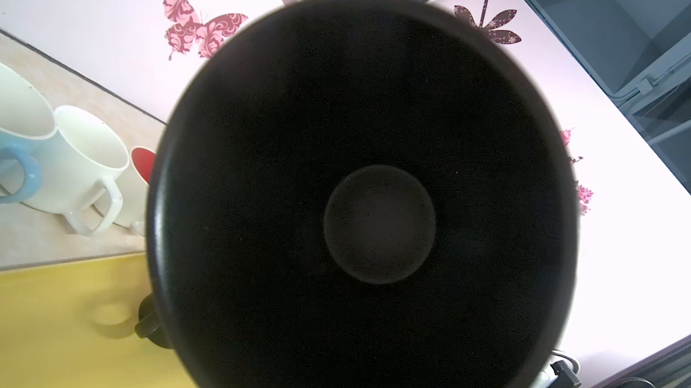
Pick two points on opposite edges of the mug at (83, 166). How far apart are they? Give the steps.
Physical size ≈ 11.4 cm
Endpoints: (62, 214), (104, 123)
Apparent size = √((104 - 62)² + (214 - 123)²) = 100 px
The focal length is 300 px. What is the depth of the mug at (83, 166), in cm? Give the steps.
Depth = focal length · physical size / apparent size = 300 · 11.4 / 100 = 34.2 cm
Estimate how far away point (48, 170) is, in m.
0.308
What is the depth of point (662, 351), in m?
0.644
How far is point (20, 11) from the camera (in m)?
0.442
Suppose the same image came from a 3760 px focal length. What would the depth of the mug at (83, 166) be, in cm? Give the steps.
Depth = focal length · physical size / apparent size = 3760 · 11.4 / 100 = 428.6 cm
